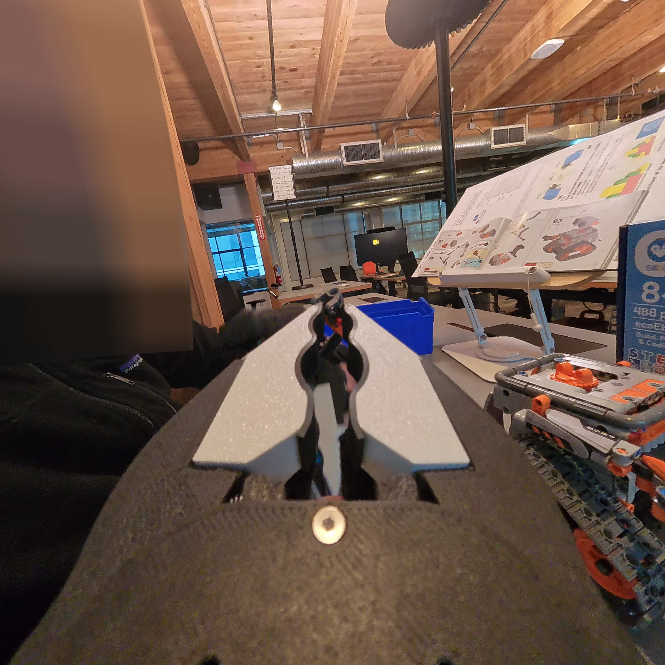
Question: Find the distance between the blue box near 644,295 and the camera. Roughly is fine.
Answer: 29cm.

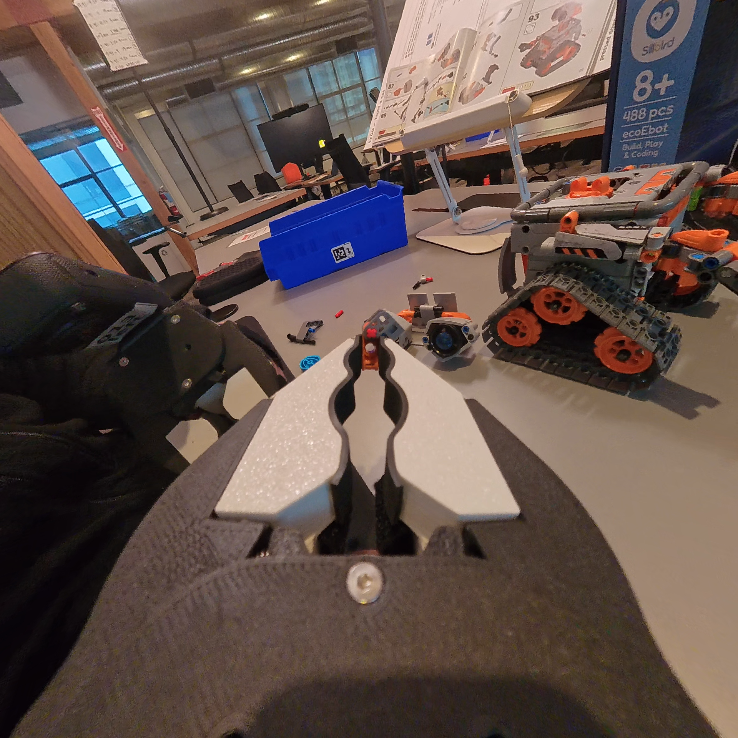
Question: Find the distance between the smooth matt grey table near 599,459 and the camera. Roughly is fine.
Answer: 19cm.

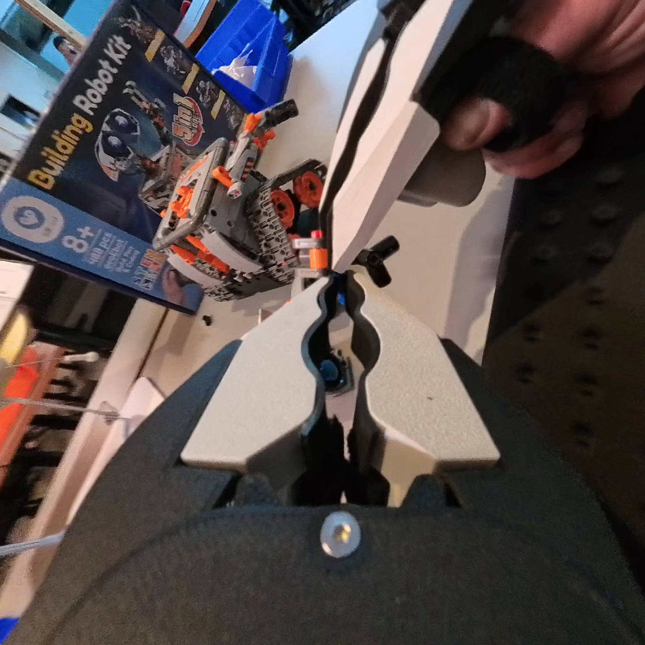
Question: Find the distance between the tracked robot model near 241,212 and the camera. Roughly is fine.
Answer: 30cm.

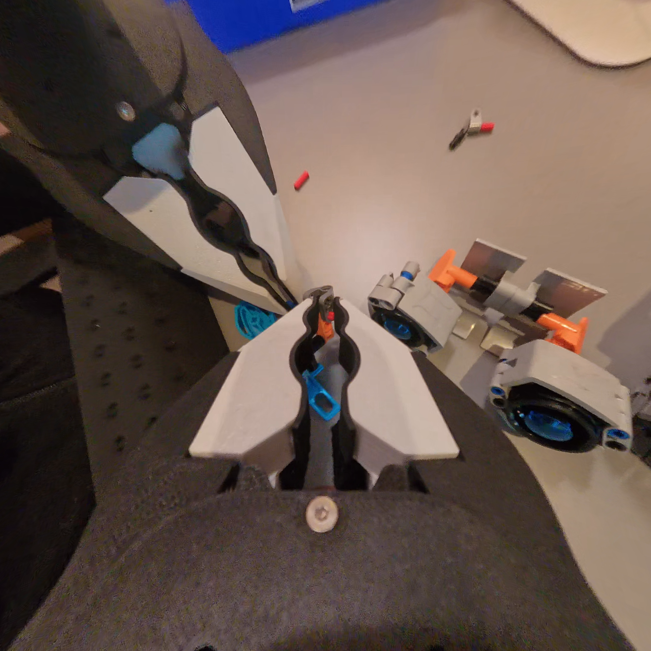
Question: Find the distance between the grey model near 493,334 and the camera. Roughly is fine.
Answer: 16cm.

